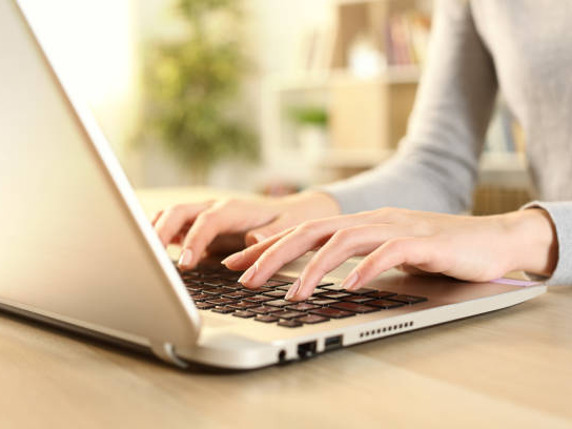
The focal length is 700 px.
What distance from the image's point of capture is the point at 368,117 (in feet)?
12.2

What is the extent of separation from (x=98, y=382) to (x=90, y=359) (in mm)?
49

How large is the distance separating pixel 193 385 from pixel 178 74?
4.10m

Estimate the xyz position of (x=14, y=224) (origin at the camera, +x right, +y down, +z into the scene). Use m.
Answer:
(-0.19, 0.01, 0.49)

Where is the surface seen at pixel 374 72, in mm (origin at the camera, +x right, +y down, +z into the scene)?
(472, -757, 3697)

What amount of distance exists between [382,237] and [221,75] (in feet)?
12.9

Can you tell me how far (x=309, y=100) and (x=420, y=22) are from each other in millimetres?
1141

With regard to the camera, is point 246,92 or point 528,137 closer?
point 528,137

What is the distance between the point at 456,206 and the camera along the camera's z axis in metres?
1.23

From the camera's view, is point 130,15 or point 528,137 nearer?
point 528,137

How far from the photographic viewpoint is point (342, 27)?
3.83 m

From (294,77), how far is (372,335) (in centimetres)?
383

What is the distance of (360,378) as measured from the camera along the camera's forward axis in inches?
17.1

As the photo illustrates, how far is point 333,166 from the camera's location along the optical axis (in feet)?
13.3

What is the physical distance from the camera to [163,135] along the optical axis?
14.7 feet

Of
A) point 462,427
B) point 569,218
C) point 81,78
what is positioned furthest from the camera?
point 81,78

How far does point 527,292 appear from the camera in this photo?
2.03 feet

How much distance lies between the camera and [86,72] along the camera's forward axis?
4485mm

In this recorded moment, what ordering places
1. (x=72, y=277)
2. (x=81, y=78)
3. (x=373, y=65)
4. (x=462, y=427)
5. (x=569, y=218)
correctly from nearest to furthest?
(x=462, y=427) < (x=72, y=277) < (x=569, y=218) < (x=373, y=65) < (x=81, y=78)

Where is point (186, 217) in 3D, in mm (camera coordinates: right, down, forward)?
(-119, 3, 837)

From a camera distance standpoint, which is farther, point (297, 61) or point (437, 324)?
point (297, 61)

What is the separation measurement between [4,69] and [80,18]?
14.3 feet

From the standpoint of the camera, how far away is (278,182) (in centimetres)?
446
